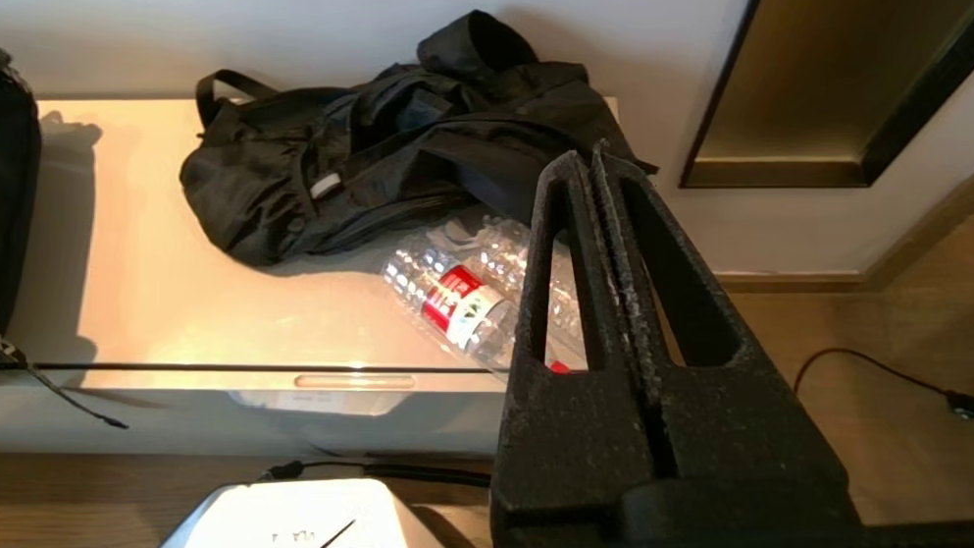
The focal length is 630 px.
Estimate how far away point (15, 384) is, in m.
0.613
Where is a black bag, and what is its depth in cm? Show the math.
Position in the image: (326, 166)
Endpoints: (185, 192), (597, 94)
Size in pixels = √((597 - 185)² + (192 - 94)²) = 423 px
Physical size ≈ 43.8 cm
Distance from the camera = focal length · physical size / size in pixels = 630 · 43.8 / 423 = 65.2 cm
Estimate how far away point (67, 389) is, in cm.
62.9
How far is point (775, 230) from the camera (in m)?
1.142
